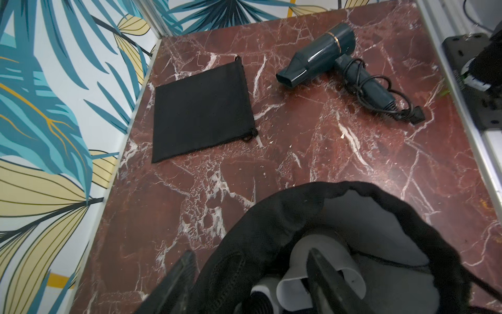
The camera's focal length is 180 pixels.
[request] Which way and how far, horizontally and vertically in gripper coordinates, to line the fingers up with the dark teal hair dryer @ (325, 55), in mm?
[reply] Go 149mm to the right and 98mm up.
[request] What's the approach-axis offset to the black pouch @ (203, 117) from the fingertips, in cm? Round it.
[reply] 35cm along the approach axis.
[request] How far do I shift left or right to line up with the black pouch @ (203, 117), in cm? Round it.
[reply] 11cm to the left or so.
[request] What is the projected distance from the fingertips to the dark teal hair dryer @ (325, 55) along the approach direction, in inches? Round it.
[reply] It's 13in.
